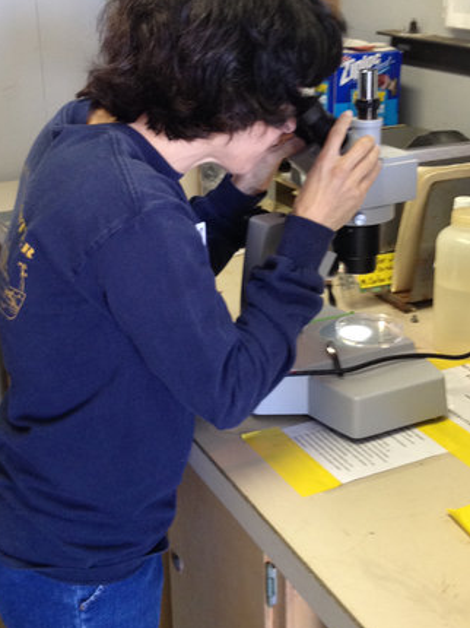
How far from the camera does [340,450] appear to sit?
1051 millimetres

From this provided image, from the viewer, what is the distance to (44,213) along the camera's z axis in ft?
2.82

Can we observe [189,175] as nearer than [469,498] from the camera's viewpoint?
No

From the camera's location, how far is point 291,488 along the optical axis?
0.97 metres

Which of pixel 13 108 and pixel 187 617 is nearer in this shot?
pixel 187 617

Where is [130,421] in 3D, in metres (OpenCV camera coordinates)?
(-0.11, 0.12, 0.95)

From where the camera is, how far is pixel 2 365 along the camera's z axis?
97.9 inches

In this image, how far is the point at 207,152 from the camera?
979 mm

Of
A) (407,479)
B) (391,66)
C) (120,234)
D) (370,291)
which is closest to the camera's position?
(120,234)

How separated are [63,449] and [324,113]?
50cm

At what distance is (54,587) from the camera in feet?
3.37

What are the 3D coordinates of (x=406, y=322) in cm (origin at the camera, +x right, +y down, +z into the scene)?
(28, 1, 141)

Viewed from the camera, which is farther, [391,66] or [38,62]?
[38,62]

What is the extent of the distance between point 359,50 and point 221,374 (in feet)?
3.82

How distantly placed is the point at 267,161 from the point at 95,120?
257 millimetres

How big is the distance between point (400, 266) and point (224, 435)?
51 cm

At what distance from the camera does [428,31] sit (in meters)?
1.86

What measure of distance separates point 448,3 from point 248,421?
1100 mm

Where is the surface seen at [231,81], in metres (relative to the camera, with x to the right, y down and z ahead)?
(0.00, -0.24, 0.87)

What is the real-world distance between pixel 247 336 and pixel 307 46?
1.02 feet

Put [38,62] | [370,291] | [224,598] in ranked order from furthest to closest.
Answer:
1. [38,62]
2. [370,291]
3. [224,598]

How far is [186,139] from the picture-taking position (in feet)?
3.08

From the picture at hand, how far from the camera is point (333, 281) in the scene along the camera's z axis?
5.10 feet
